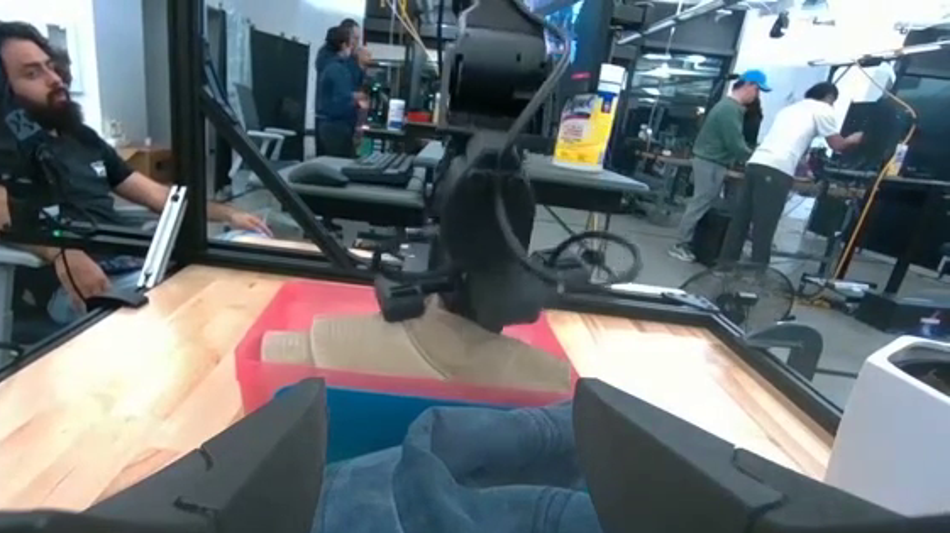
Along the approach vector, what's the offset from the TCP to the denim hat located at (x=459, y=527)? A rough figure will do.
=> 4 inches
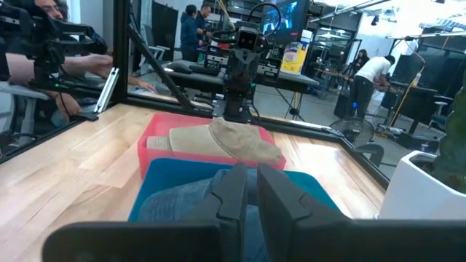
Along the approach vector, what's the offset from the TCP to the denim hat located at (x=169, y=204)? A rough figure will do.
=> 5 inches
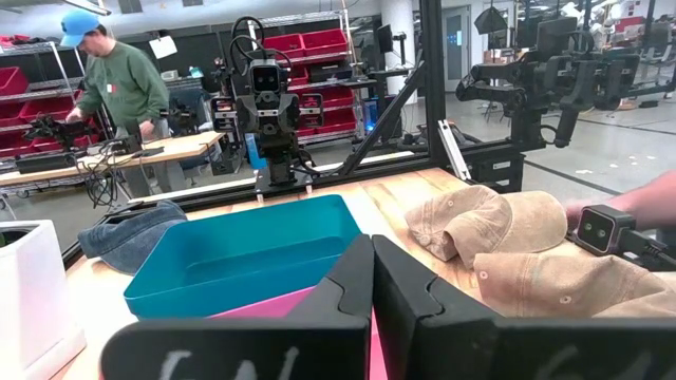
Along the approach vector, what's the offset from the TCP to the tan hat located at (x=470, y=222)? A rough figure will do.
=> 11 inches
